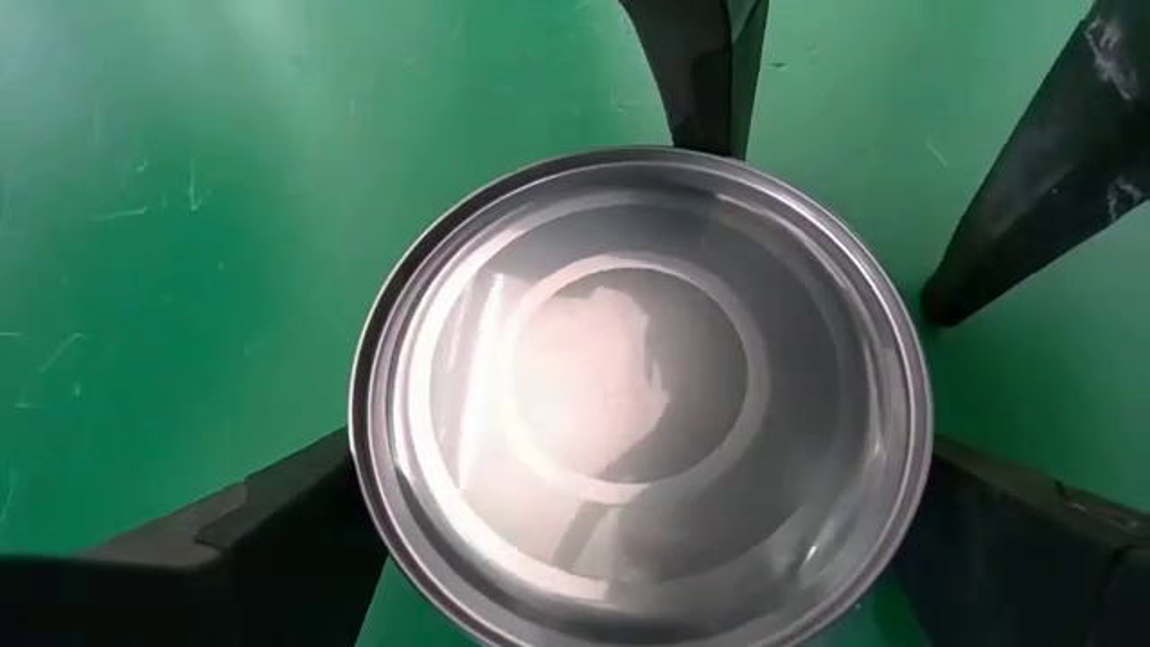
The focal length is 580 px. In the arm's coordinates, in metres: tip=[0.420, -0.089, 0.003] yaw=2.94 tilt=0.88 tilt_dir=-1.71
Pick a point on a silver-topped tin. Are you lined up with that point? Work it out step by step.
Silver-topped tin: at (642, 390)
Where the gripper would land if it went straight down: (633, 430)
Error right in the picture ≈ 0.002 m
Error up in the picture ≈ -0.002 m
Picture right, in the arm's axes = (cos(yaw), sin(yaw)) = (cos(2.94), sin(2.94)) = (-0.980, 0.200)
Picture up, in the arm's axes = (-sin(yaw), cos(yaw)) = (-0.200, -0.980)
Move = error right * picture right + error up * picture up = 0.002 * (-0.980, 0.200) + (-0.002) * (-0.200, -0.980) = (-0.002, 0.002) m
New position = tip + move = (0.420, -0.089) + (-0.002, 0.002) = (0.418, -0.087) m
Distance to move = sqrt((-0.002)^2 + 0.002^2) = 0.003 m
Lined up (within 0.02 m)? 0.003 < 0.02, so yes
